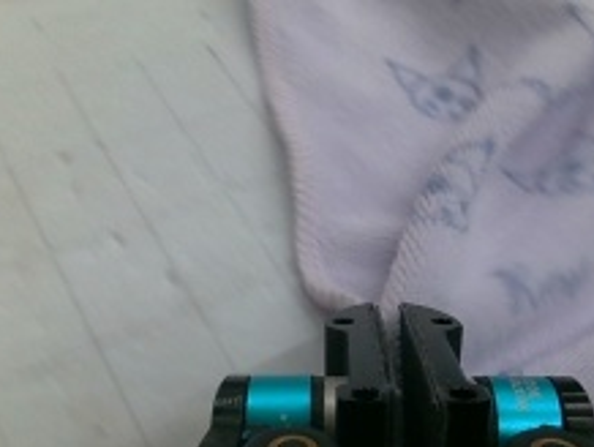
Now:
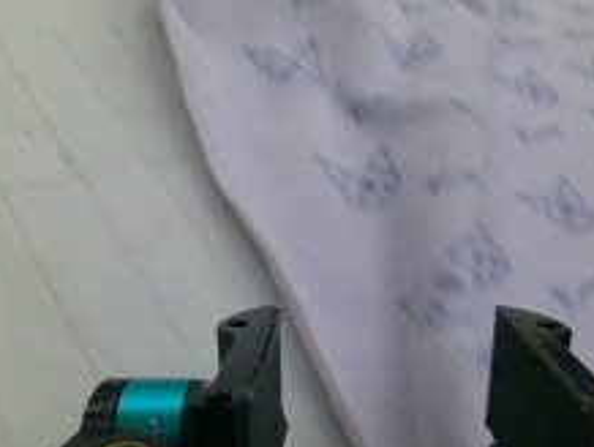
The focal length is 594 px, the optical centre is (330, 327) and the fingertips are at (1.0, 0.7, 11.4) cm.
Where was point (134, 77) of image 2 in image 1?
[245, 129]
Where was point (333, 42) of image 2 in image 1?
[498, 49]
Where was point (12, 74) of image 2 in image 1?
[93, 145]
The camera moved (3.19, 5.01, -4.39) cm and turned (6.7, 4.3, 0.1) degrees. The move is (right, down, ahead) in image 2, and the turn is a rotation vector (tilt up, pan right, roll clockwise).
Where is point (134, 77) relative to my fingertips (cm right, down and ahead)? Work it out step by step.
Same point in image 1: (245, 129)
Lens distortion: small
Without the rotation = (245, 129) rotated by (-6.7, -4.3, -0.1) degrees = (202, 202)
Disparity in y = 202 - 77 = 125 px
Pixels from centre = 202 - 327 = -125 px
Depth = (focal length * move down - pixels from centre * move ahead) / disparity = (594 * 5.01 - (-125) * (-4.39)) / 125 = (2975.94 - 548.75) / 125 = 2427.19 / 125 = 19.4 cm
Right of the camera = (x - centre x) * depth / focal length = (134 - 330) * 19.4 / 594 = -6.4 cm
Down from the camera = (y - centre y) * depth / focal length = (77 - 327) * 19.4 / 594 = -8.2 cm
From the fingertips = (right, down, depth) - fingertips = (-6.4, -8.2, 19.4) - (1.0, 0.7, 11.4) = (-7.4, -8.9, 8.0) cm
If I closed now, would that point be between the fingertips? no
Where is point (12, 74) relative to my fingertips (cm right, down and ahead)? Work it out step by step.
Same point in image 1: (93, 145)
Lens distortion: small
Without the rotation = (93, 145) rotated by (-6.7, -4.3, -0.1) degrees = (47, 214)
Disparity in y = 214 - 74 = 140 px
Pixels from centre = 214 - 327 = -113 px
Depth = (focal length * move down - pixels from centre * move ahead) / disparity = (594 * 5.01 - (-113) * (-4.39)) / 140 = (2975.94 - 496.07) / 140 = 2479.87 / 140 = 17.7 cm
Right of the camera = (x - centre x) * depth / focal length = (12 - 330) * 17.7 / 594 = -9.5 cm
Down from the camera = (y - centre y) * depth / focal length = (74 - 327) * 17.7 / 594 = -7.5 cm
From the fingertips = (right, down, depth) - fingertips = (-9.5, -7.5, 17.7) - (1.0, 0.7, 11.4) = (-10.5, -8.2, 6.3) cm
If I closed now, would that point be between the fingertips? no
